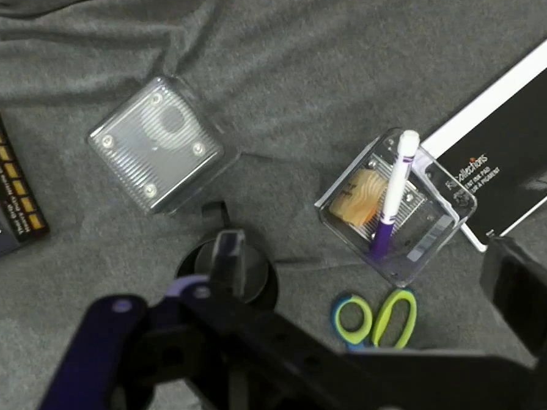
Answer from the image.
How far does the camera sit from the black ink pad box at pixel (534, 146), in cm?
Roughly 43.9 cm
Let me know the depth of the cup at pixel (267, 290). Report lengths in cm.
Roughly 41.7 cm
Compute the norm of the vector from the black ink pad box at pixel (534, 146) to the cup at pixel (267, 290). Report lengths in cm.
Roughly 29.8 cm
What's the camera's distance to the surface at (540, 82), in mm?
Roughly 435 mm
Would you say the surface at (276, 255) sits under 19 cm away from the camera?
No
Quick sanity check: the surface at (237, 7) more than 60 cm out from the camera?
No
